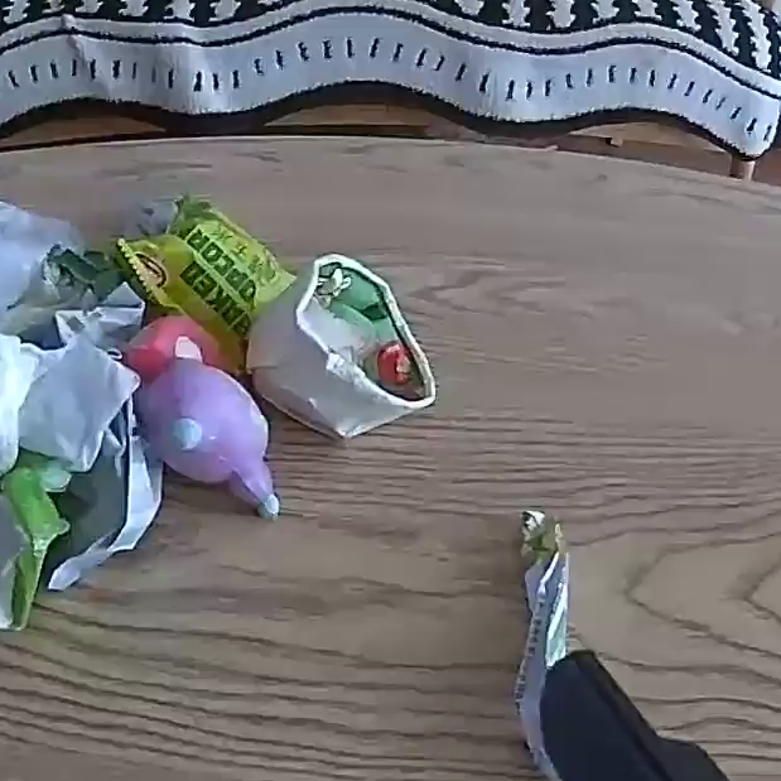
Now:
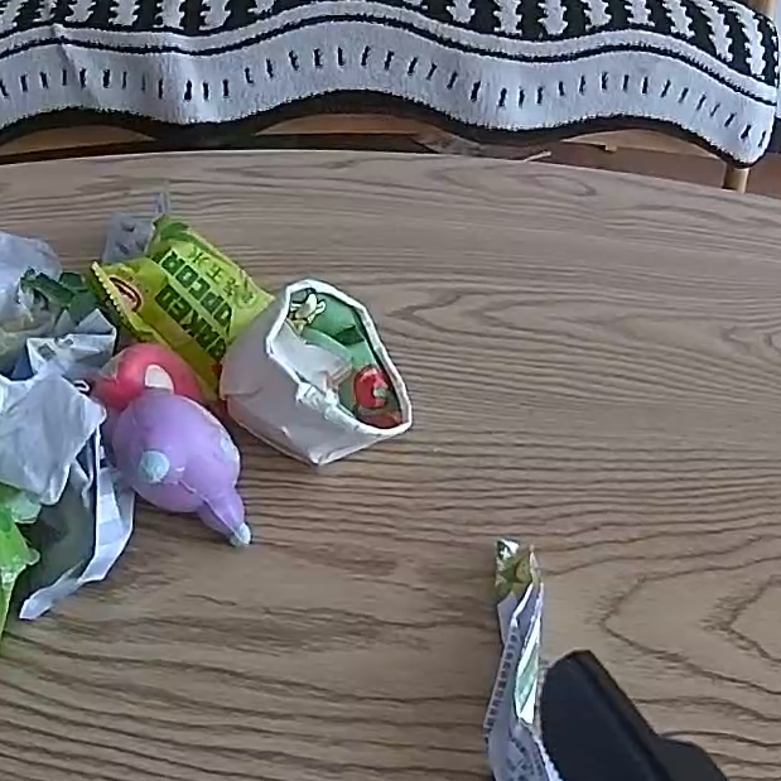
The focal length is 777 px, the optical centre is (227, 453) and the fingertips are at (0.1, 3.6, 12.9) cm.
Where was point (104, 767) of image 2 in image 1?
[135, 736]
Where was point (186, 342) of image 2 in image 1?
[211, 318]
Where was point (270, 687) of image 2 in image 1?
[301, 654]
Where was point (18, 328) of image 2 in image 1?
[44, 303]
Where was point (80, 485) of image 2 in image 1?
[112, 452]
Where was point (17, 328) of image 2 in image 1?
[43, 303]
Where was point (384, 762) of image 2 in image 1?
[415, 728]
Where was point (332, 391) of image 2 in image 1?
[357, 365]
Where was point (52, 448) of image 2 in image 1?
[85, 416]
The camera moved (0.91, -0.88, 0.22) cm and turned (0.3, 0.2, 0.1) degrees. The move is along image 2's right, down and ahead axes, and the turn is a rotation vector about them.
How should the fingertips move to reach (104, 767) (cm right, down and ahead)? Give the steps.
Match in image 1: (135, 736)
Lens distortion: too large to triangulate
Depth by eye ≈ 22.8 cm
Right of the camera ≈ -3.9 cm
Down from the camera ≈ 9.9 cm
Offset = (right, down, depth) − fingertips = (-3.9, 9.9, 22.8) − (0.1, 3.6, 12.9) = (-4.0, 6.3, 9.9) cm
Between the fingers? no
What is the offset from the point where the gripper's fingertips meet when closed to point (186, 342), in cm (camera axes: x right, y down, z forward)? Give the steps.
Match in image 1: (211, 318)
Lens distortion: small
With the camera's turn undone = (211, 318) rotated by (-0.3, -0.2, -0.1) degrees = (208, 322)
Disparity in x = 208 − 186 = 22 px
Pixels from centre = 208 − 227 = -19 px
Depth = (focal length × move right − pixels from centre × move ahead) ÷ disparity = (777 × 0.91 − (-19) × 0.22) ÷ 22 = (707.07 − (-4.18)) ÷ 22 = 711.25 ÷ 22 = 32.3 cm
Right of the camera = (x − centre x) × depth ÷ focal length = (186 − 227) × 32.3 ÷ 777 = -1.7 cm
Down from the camera = (y − centre y) × depth ÷ focal length = (342 − 453) × 32.3 ÷ 777 = -4.6 cm
Offset = (right, down, depth) − fingertips = (-1.7, -4.6, 32.3) − (0.1, 3.6, 12.9) = (-1.8, -8.2, 19.4) cm
Between the fingers? no
